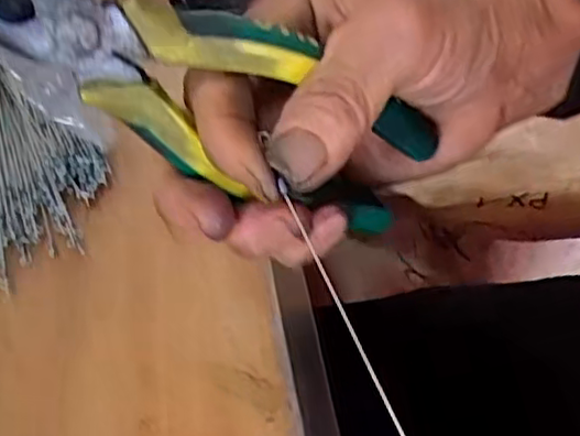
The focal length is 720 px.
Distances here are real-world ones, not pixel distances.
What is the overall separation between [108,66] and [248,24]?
0.04 m

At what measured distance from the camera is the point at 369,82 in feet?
0.66

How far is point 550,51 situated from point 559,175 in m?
0.20

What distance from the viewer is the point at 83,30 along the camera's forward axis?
0.18 m

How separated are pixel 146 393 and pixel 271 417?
4.7cm

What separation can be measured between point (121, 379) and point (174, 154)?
103mm

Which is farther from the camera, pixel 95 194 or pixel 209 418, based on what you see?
pixel 95 194

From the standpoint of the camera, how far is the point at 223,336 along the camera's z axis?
27.8cm

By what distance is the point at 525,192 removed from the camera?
45.0 centimetres

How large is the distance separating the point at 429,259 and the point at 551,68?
332 mm

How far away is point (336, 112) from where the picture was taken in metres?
0.20

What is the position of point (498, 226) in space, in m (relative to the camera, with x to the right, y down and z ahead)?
(0.136, 0.005, 0.476)

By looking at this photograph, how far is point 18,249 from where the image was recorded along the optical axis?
310mm

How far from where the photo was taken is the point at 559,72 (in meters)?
0.27

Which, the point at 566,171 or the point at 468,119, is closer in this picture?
the point at 468,119

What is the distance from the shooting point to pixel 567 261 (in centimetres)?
62.0

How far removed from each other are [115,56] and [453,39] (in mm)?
98

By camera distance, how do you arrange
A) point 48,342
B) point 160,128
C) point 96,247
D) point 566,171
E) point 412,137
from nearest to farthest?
point 160,128, point 412,137, point 48,342, point 96,247, point 566,171

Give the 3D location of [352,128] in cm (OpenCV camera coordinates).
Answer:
(1.7, -2.5, 19.8)

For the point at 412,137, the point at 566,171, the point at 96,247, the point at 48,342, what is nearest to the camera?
the point at 412,137

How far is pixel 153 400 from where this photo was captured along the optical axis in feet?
0.86

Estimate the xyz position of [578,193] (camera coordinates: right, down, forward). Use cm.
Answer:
(17.9, -1.6, 45.3)

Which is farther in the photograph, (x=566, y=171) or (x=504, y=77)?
(x=566, y=171)
